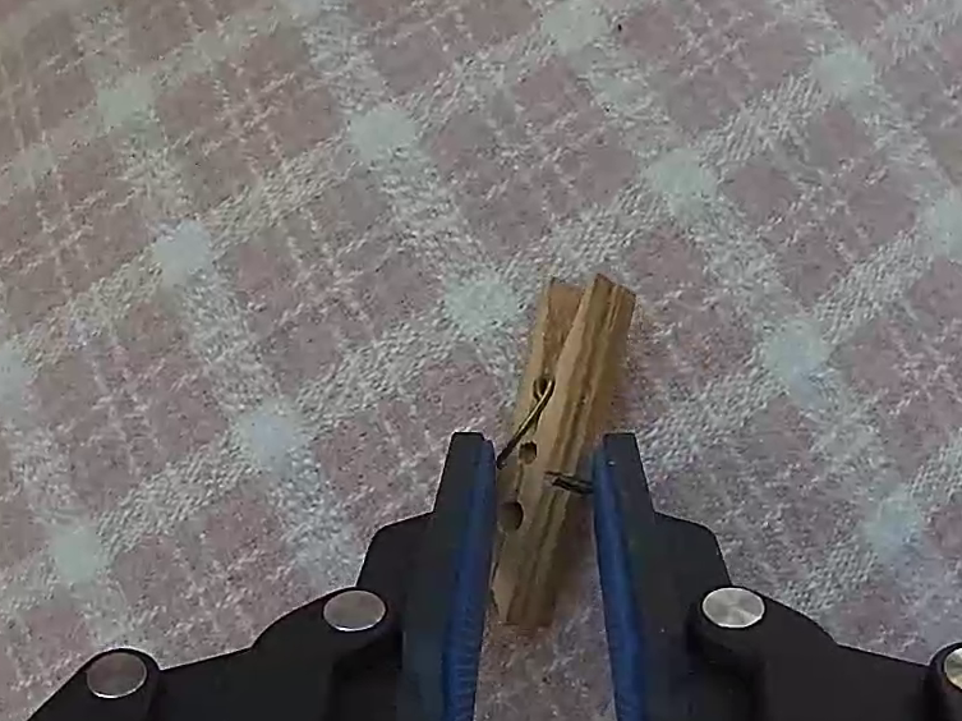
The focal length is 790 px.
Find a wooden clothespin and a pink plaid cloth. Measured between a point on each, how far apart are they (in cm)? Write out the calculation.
Wooden clothespin: pixel (583, 327), depth ≈ 14.1 cm
Pink plaid cloth: pixel (79, 246), depth ≈ 15.8 cm
Offset across the image ≈ 11.5 cm
Depth offset = 15.8 - 14.1 = 1.7 cm
Total distance = sqrt(offset across the image^2 + depth offset^2) = sqrt(11.5^2 + 1.7^2) = 11.6 cm
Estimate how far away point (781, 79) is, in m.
0.175
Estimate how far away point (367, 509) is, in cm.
14.6
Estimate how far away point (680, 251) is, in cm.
16.3
